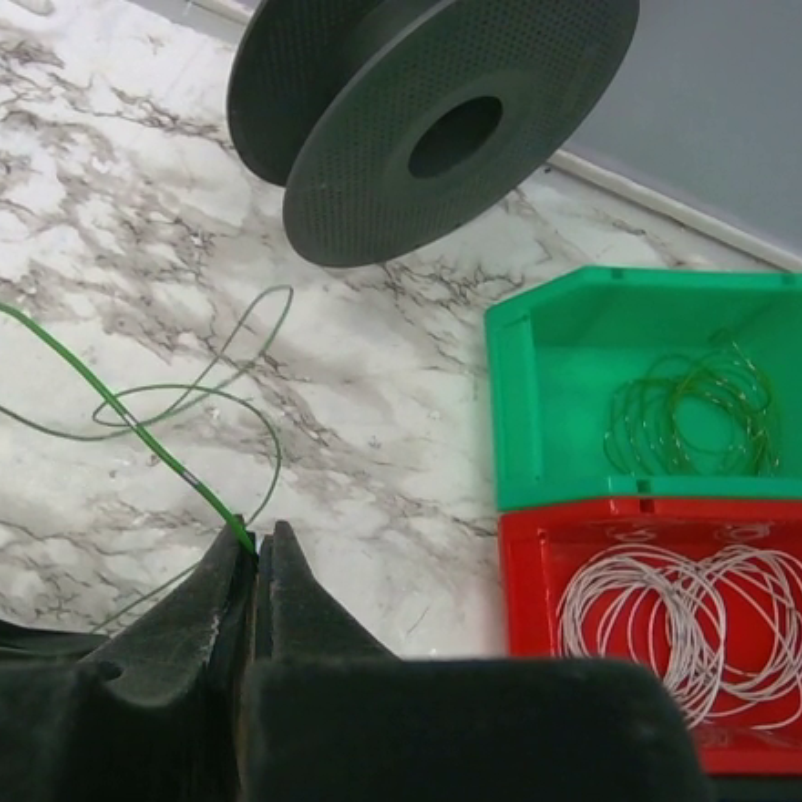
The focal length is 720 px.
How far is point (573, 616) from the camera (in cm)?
38.8
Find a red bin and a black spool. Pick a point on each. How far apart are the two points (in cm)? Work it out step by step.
Red bin: at (531, 620), depth ~ 36.0 cm
Black spool: at (427, 110), depth ~ 33.1 cm
Difference across the image ~ 25.2 cm
Depth difference = 36.0 - 33.1 = 2.9 cm
Straight-line distance = sqrt(difference across the image**2 + depth difference**2) = sqrt(25.2**2 + 2.9**2) = 25.4 cm
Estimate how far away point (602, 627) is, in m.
0.37
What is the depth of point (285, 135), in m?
0.40
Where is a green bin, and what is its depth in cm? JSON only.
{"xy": [518, 392], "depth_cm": 39.2}
